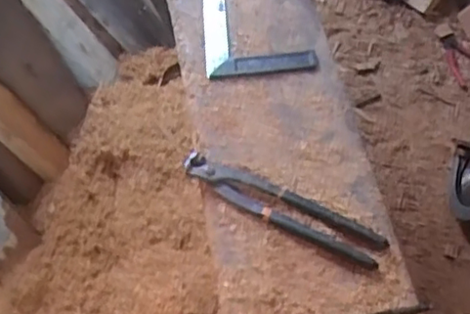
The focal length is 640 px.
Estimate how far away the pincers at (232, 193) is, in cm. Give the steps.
Endpoints: (185, 157), (382, 248)
Real size ≈ 21.9 cm
Size in the image = √((382 − 185)² + (248 − 157)²) = 217 px
Depth = focal length × real size ÷ size in the image = 640 × 21.9 ÷ 217 = 64.6 cm
